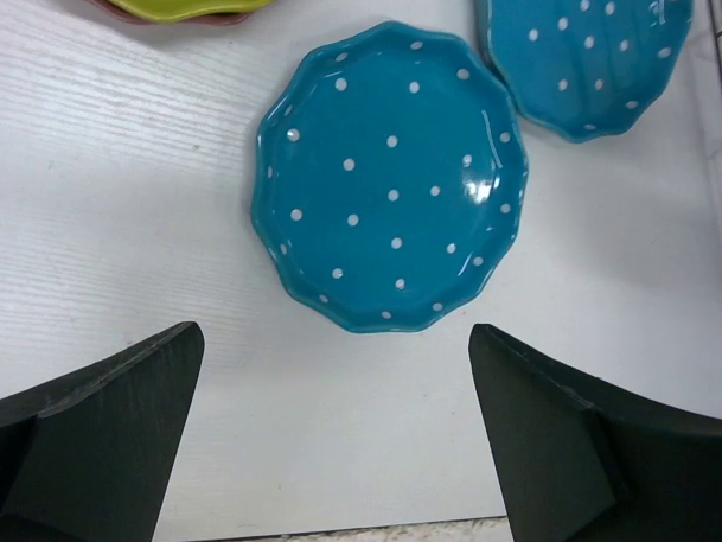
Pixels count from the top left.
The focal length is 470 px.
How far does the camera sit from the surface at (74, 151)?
That's 24.3cm.
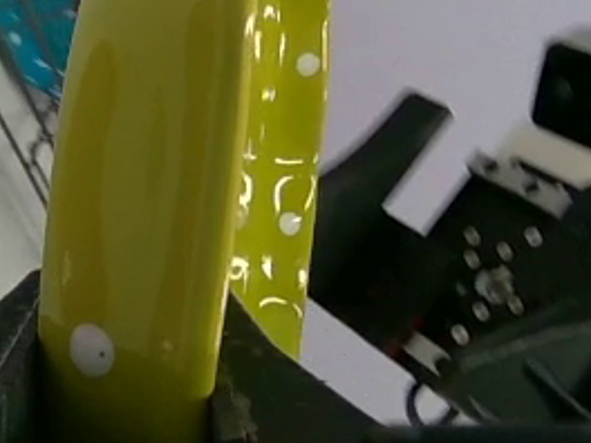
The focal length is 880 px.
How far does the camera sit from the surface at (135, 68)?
That's 9.4cm.
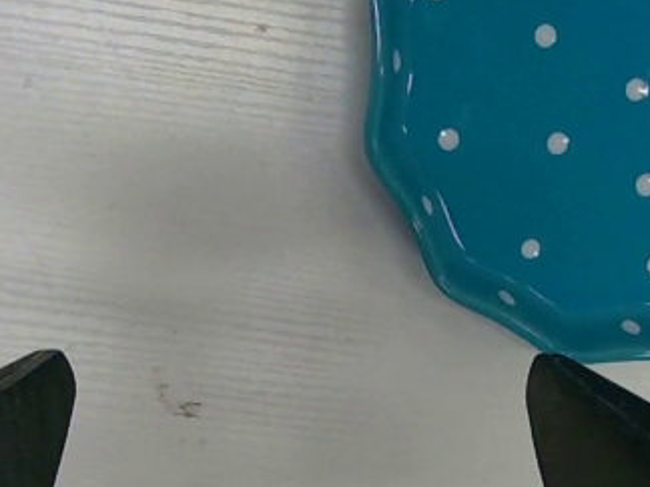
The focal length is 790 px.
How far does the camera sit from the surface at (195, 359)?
That's 26.7cm.
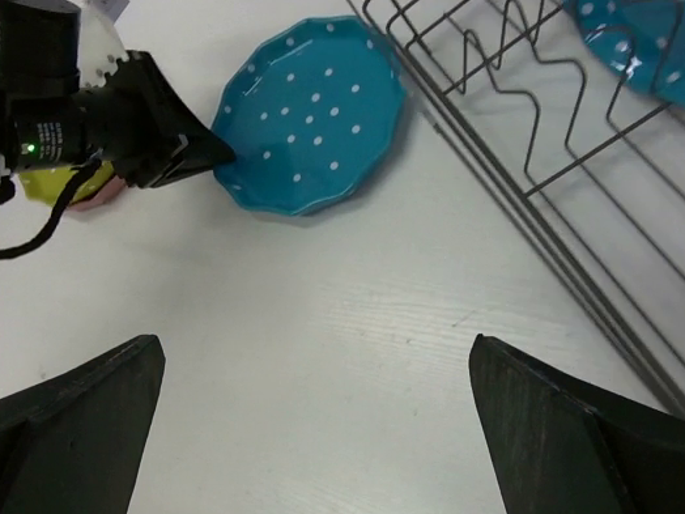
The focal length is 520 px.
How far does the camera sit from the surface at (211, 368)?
That's 44.7cm.
